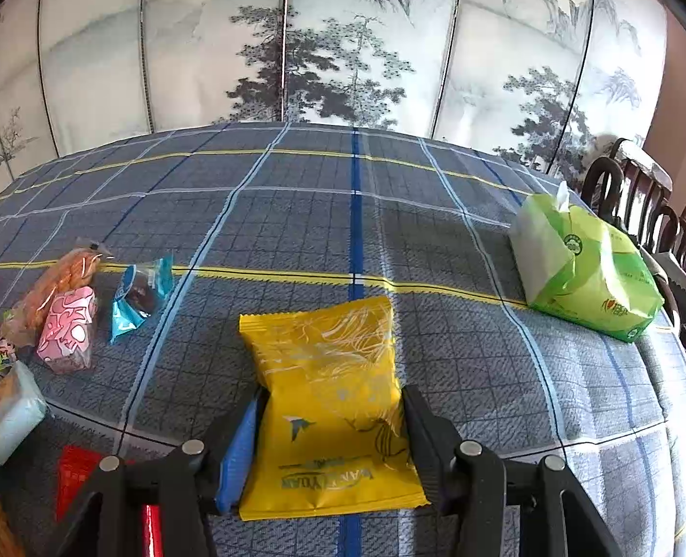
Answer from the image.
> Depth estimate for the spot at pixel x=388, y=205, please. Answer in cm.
Its depth is about 25.4 cm.
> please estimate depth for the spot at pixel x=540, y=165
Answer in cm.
90.7 cm.
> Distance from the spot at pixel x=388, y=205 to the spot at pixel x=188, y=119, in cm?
They're about 92.4 cm apart.
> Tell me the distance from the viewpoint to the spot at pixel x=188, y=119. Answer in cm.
Somewhere near 81.3 cm.
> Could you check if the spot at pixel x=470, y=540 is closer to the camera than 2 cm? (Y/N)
N
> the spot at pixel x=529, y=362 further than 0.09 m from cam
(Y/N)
Y
